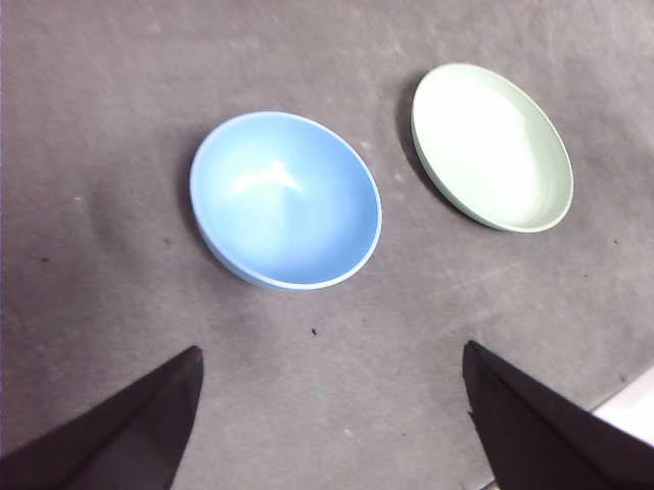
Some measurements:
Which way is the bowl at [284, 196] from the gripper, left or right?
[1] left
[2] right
[1] left
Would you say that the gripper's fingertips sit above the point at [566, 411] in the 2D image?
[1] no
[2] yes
[2] yes
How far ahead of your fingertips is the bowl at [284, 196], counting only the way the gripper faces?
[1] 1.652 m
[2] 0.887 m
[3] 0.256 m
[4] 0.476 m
[3] 0.256 m
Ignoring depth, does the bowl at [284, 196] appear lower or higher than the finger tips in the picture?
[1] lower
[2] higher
[2] higher
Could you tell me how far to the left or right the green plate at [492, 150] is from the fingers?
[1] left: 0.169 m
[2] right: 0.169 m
[2] right: 0.169 m
